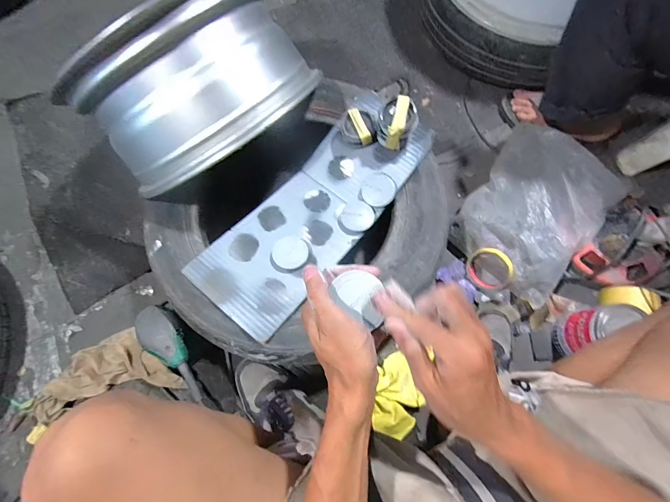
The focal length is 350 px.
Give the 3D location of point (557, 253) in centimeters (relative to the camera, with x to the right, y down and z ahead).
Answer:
(42.0, 0.4, 65.4)

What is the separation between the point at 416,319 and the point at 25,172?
987mm

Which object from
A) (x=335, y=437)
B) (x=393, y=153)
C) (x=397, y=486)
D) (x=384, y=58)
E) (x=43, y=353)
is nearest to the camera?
(x=335, y=437)

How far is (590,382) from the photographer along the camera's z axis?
42.0cm

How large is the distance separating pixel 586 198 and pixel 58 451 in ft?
2.702

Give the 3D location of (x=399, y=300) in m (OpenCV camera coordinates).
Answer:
(0.059, 0.045, 0.317)

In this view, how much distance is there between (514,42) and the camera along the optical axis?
73.7cm

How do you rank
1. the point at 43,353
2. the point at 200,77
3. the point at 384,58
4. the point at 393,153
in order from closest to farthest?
the point at 200,77
the point at 393,153
the point at 43,353
the point at 384,58

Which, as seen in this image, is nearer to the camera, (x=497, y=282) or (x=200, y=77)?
(x=200, y=77)

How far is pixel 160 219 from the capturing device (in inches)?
23.42

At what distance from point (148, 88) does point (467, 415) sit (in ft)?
1.949

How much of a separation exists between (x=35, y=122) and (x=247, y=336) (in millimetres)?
821

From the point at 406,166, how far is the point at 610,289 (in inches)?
18.27

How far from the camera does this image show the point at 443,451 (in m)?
0.399

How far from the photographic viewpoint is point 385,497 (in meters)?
0.334

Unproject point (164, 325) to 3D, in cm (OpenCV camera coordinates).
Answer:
(-29.5, 12.8, 59.6)

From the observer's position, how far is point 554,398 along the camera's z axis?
41.0 centimetres

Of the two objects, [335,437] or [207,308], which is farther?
[207,308]

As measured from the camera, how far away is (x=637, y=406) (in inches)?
13.79

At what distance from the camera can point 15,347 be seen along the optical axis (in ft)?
2.323

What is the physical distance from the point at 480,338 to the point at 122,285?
0.730 metres

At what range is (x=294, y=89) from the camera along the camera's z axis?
0.542 meters
